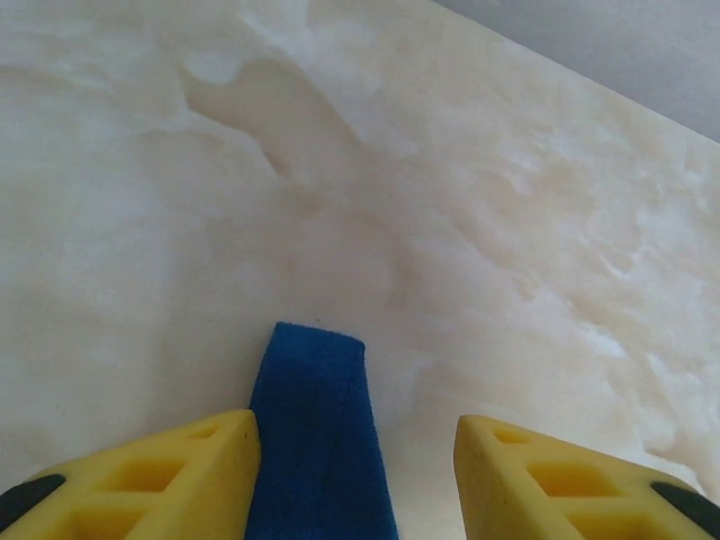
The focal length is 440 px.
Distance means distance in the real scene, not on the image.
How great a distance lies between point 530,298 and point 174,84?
4.28 inches

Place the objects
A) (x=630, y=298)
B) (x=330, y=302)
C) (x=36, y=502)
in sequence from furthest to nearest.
(x=630, y=298) > (x=330, y=302) > (x=36, y=502)

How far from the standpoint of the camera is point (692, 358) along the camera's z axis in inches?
5.41

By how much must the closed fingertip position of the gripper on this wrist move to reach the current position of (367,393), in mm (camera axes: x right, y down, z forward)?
(3, -7, 7)

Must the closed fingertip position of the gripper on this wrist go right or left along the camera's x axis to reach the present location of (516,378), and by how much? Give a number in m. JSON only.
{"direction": "right", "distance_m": 0.043}

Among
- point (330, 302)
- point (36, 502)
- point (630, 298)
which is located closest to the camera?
point (36, 502)

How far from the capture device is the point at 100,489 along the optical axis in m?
0.063

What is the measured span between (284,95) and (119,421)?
0.086 metres

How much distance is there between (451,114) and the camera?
128mm

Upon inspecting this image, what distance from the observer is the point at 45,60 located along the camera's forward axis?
0.099m

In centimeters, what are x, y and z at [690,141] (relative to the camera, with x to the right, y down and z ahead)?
(12.0, -4.7, 15.5)

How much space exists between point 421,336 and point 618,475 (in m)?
0.054

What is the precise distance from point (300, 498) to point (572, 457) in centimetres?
5.2

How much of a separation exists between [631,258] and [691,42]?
7.0cm

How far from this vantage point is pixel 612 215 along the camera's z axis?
139mm

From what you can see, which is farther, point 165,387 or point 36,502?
point 165,387

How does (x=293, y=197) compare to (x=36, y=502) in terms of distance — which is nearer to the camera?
(x=36, y=502)

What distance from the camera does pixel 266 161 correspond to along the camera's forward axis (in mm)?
110

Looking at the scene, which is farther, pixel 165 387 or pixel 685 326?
pixel 685 326

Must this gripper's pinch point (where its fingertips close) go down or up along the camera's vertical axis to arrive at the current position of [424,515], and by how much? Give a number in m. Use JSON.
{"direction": "down", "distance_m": 0.024}

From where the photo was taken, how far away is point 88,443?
0.088 m

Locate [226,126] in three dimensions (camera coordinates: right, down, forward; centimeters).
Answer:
(-3.1, -3.6, 10.9)

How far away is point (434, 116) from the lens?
0.415ft

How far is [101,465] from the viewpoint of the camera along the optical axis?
0.068 m

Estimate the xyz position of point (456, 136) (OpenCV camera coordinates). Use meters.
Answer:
(0.030, -0.040, 0.127)

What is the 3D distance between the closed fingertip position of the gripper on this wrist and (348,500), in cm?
1.3

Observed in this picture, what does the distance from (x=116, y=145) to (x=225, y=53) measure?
1.43 inches
